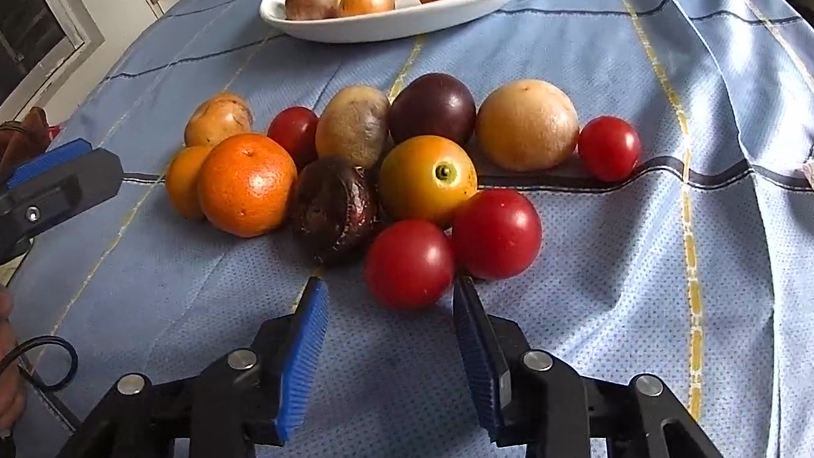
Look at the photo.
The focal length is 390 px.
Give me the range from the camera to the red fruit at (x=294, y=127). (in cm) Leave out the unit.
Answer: 18.6
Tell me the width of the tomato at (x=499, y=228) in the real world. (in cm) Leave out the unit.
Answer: 3.0
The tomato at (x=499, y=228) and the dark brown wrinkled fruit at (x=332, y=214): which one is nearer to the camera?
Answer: tomato
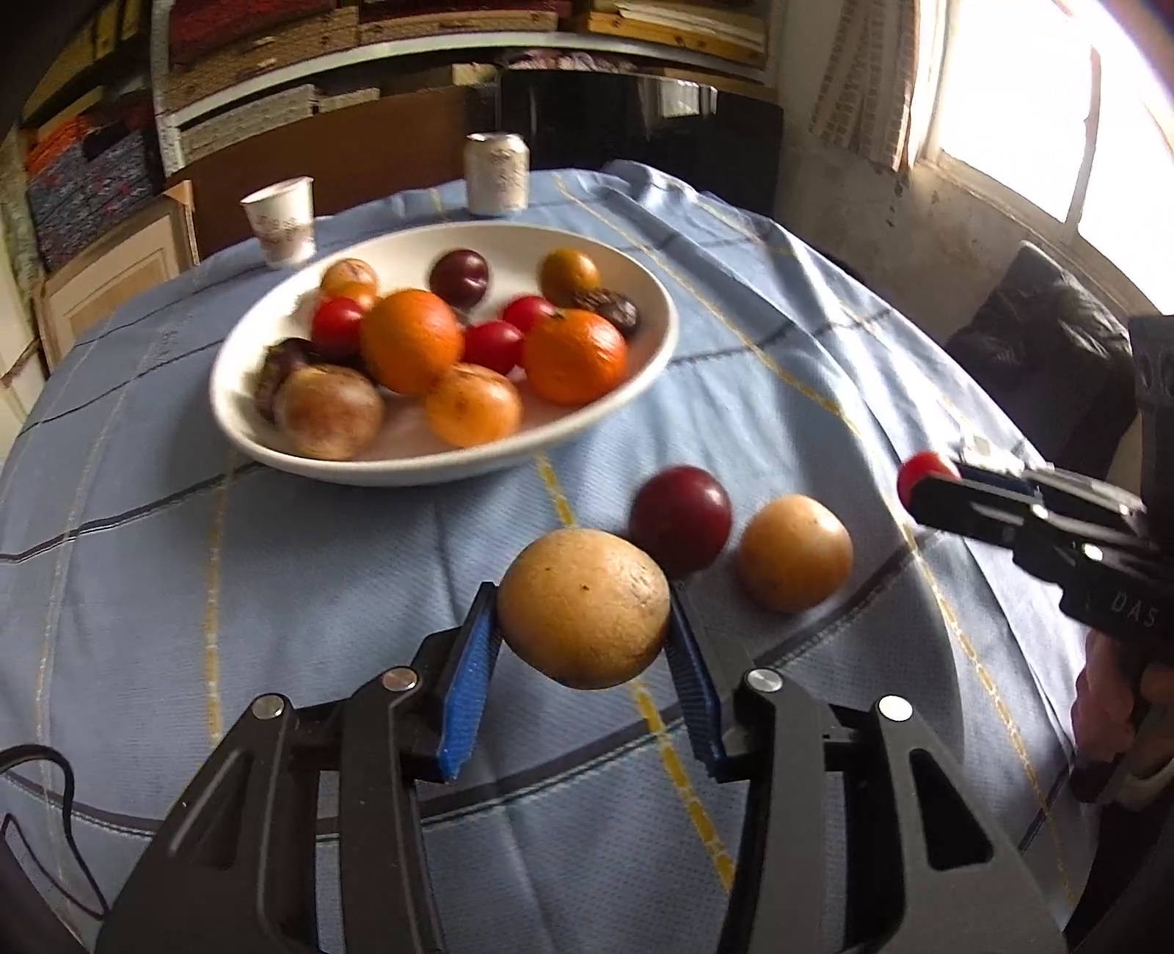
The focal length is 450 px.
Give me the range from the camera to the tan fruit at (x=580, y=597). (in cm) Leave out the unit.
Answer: 9.9
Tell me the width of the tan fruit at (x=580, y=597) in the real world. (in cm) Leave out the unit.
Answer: 4.1
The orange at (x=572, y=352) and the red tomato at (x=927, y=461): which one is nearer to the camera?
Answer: red tomato
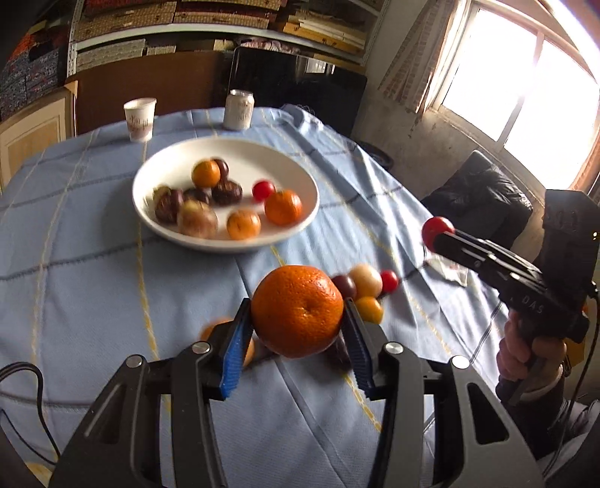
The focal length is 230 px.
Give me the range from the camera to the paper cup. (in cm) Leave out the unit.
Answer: 31.1
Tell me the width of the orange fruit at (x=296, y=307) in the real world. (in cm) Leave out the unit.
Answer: 4.4
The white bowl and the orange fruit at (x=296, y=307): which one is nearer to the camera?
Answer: orange fruit
